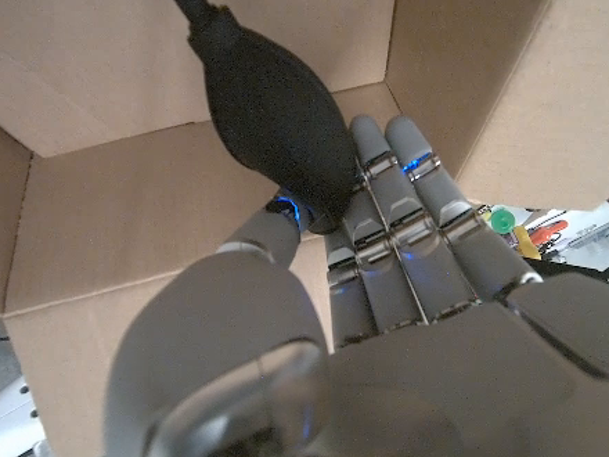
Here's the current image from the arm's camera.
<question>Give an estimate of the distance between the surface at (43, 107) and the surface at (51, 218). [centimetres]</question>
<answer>roughly 7.3 cm</answer>
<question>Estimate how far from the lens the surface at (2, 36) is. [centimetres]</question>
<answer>roughly 20.7 cm</answer>
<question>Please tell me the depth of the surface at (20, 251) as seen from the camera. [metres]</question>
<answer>roughly 0.234 m</answer>
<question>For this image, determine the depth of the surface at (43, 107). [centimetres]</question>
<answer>roughly 24.3 cm</answer>
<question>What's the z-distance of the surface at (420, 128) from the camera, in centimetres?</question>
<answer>roughly 23.7 cm</answer>
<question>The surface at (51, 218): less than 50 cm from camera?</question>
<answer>yes</answer>
